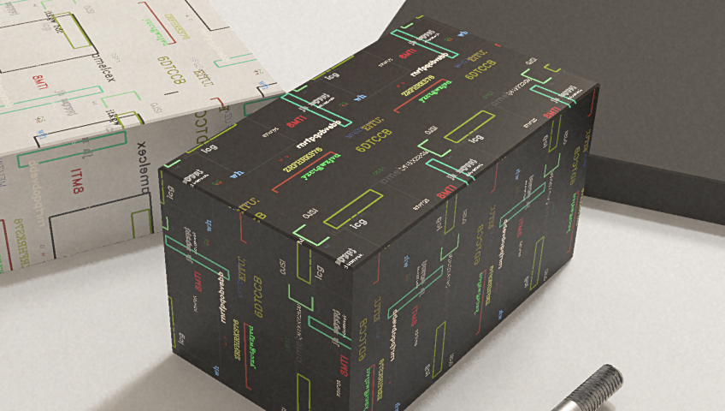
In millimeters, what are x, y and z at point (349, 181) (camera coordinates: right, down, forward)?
(-4, -8, 405)

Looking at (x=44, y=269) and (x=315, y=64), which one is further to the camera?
(x=315, y=64)

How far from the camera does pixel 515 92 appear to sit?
1.485 ft

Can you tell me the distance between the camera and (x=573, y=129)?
1.499ft

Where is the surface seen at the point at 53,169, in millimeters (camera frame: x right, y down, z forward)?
(-115, -14, 474)

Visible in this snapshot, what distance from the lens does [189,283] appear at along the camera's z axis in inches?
16.85

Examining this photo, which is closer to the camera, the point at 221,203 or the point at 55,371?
the point at 221,203

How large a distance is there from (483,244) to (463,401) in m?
0.055

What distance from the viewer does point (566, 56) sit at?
597 mm

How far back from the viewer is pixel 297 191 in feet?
1.312

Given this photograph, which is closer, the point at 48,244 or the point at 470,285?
the point at 470,285

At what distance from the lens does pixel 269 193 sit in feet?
1.308

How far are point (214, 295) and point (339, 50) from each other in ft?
0.807

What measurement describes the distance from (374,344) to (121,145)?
0.470ft

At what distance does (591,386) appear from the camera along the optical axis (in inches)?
16.89

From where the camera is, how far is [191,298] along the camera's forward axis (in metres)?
0.431

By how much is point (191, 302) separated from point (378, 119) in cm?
8.9
